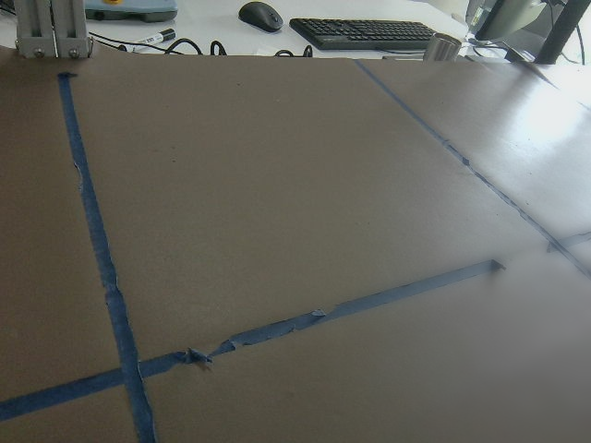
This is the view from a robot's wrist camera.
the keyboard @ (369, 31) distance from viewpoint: 103.2 centimeters
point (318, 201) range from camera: 38.6 centimeters
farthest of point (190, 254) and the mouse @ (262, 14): the mouse @ (262, 14)
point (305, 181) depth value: 40.4 centimeters
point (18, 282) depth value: 26.2 centimeters
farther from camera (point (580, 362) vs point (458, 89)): point (458, 89)
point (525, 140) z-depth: 58.4 centimeters
